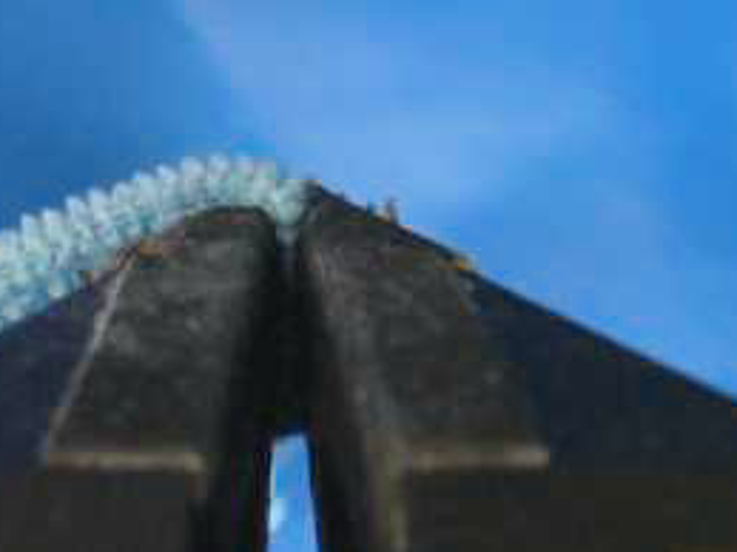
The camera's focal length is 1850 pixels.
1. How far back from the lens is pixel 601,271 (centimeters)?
The depth is 31.6 centimeters.
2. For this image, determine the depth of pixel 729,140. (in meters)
About 0.324 meters from the camera.
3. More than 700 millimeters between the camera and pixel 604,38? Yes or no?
No
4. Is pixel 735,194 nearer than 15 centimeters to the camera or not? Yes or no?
No
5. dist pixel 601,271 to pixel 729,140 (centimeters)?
The distance is about 3.4 centimeters.
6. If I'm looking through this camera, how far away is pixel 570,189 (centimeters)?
About 31.7 centimeters.
